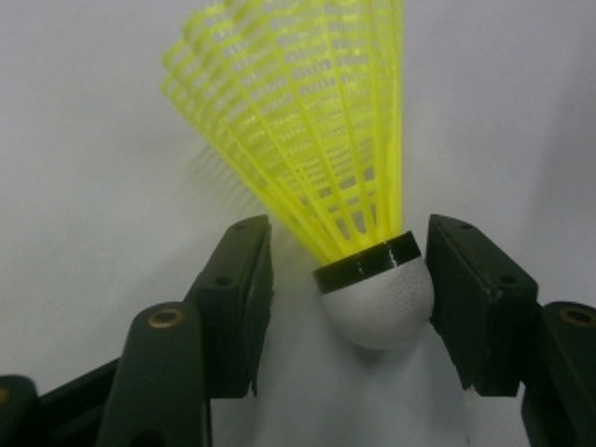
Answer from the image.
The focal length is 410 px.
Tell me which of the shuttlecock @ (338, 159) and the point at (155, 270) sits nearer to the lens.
shuttlecock @ (338, 159)
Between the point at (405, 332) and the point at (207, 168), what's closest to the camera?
point at (405, 332)
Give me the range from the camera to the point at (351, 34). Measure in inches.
3.0
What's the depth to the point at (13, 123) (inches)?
5.0
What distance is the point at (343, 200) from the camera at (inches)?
3.2
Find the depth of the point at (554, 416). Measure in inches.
2.4
